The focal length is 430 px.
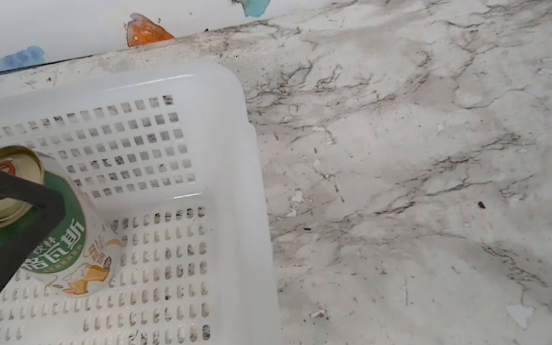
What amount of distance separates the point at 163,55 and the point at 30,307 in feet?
0.878

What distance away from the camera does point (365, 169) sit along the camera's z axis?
1.199 feet

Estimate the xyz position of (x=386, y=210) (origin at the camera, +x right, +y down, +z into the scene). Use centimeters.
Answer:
(8.1, 2.8, 34.5)

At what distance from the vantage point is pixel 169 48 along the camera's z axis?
455 mm

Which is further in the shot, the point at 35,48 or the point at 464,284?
the point at 35,48

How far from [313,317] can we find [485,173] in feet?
0.547

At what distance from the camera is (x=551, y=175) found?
1.158 feet

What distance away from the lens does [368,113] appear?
0.396 meters

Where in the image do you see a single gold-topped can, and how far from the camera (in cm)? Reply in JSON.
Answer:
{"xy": [78, 249], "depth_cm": 26.2}

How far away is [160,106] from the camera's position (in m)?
0.301

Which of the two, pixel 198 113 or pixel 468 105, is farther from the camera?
pixel 468 105

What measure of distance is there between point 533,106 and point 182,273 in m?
0.304

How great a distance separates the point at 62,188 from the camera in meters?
0.248

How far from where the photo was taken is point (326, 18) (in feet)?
1.518

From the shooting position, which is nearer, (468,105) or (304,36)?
(468,105)

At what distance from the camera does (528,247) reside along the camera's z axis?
12.73 inches

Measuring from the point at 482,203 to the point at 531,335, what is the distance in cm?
9.0

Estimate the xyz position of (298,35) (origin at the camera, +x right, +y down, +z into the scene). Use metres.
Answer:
(0.018, -0.125, 0.453)
